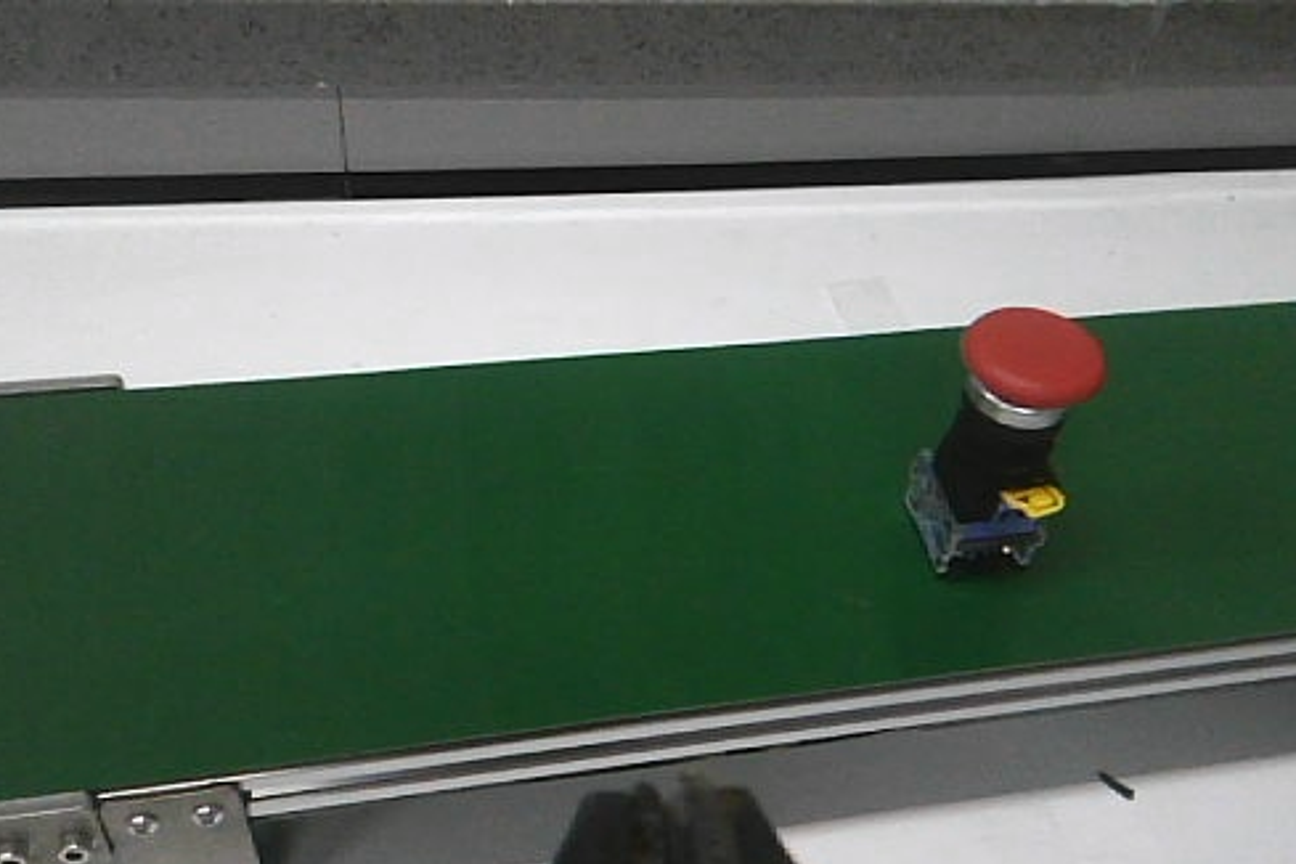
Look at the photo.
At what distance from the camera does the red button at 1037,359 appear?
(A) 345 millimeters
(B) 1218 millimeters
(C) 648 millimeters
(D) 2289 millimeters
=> A
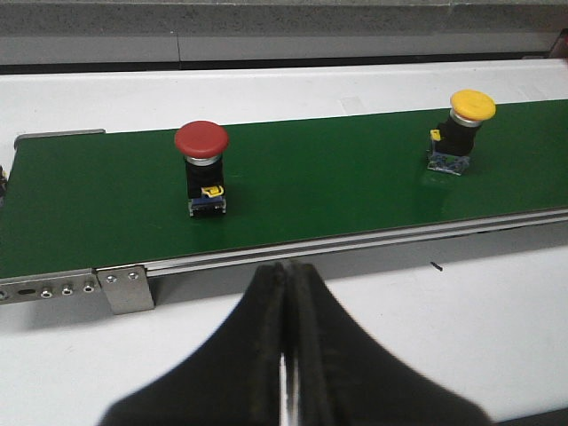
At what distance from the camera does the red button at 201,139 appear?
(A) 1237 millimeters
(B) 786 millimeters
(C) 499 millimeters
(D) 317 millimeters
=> D
